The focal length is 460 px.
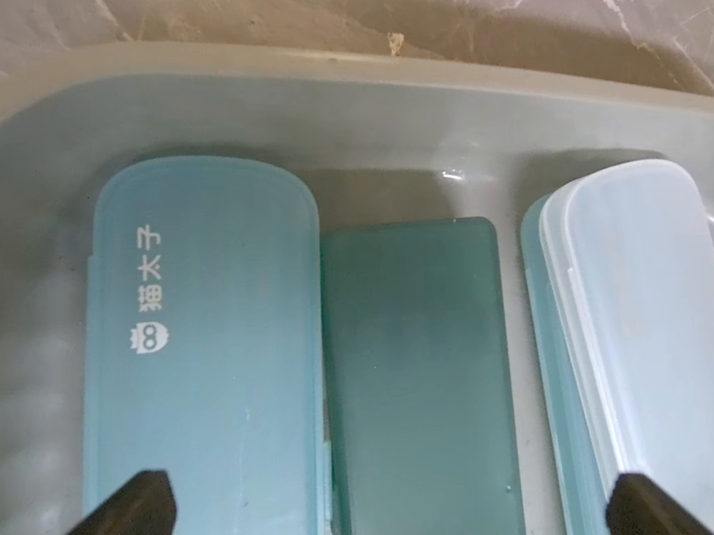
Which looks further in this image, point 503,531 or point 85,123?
point 503,531

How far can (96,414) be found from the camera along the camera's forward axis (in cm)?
15.3

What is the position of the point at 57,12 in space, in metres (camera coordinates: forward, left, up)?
(0.174, 0.112, 0.090)

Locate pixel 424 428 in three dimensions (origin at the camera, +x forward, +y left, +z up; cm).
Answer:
(17.3, -2.5, -5.5)

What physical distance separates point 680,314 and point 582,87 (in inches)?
4.16

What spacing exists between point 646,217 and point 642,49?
113 millimetres

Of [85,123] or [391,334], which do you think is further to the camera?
[391,334]

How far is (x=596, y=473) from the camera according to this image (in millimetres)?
193

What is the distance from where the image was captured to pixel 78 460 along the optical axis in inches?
6.74

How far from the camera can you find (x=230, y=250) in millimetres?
161

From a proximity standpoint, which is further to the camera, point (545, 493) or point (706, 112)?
point (545, 493)

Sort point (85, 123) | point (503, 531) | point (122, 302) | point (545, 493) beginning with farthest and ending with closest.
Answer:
point (545, 493), point (503, 531), point (122, 302), point (85, 123)

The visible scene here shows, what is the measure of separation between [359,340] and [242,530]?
0.227ft

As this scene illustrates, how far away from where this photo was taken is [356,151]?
0.183 m

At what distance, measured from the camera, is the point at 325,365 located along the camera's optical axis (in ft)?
0.563

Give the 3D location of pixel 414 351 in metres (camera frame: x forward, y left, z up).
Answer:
(0.173, -0.022, -0.029)

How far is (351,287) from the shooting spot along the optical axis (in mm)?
170

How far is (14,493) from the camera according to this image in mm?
161

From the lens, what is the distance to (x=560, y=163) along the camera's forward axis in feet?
0.668

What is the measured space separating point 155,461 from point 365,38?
0.573 feet

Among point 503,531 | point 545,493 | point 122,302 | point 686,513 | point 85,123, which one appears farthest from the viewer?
point 545,493

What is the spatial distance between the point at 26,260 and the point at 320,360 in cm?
9.9

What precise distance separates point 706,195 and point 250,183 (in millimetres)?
226
